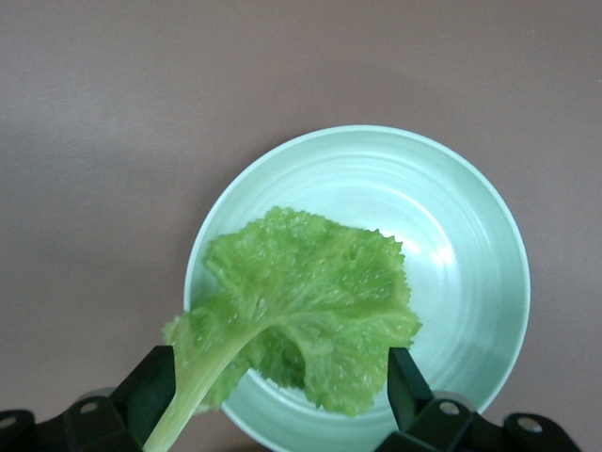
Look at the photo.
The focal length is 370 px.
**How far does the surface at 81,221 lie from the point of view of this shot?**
Maybe 21.9 cm.

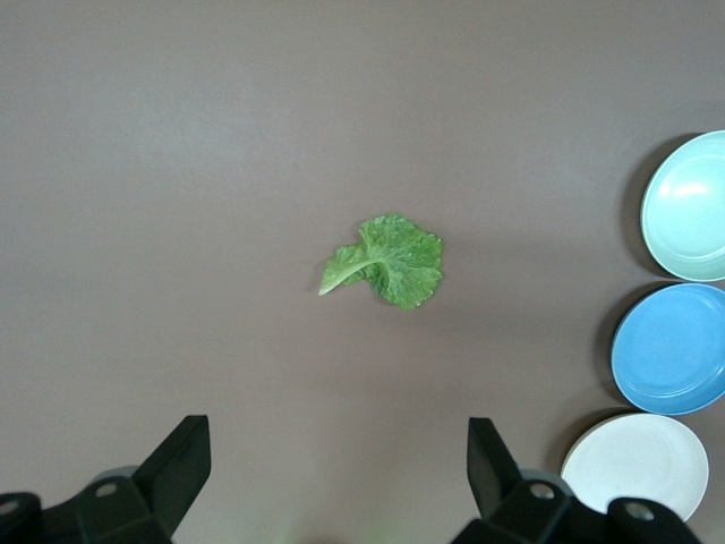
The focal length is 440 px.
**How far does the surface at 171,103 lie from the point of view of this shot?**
Maybe 54.8 cm.

